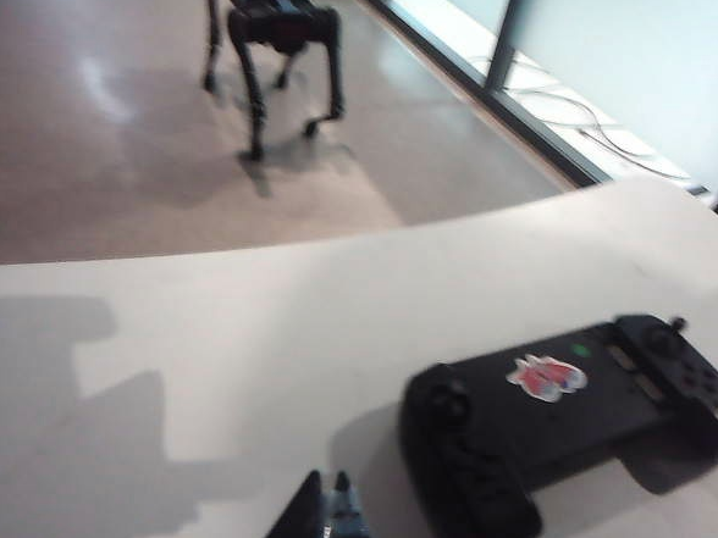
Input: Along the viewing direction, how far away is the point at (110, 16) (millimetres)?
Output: 2434 mm
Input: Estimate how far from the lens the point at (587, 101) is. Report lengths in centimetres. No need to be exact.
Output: 188 cm
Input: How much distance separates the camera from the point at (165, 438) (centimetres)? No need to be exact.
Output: 32 cm
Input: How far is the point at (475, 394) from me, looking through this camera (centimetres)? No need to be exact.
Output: 32 cm
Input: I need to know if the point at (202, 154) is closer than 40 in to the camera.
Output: no
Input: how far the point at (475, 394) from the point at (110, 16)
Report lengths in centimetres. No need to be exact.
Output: 266 cm
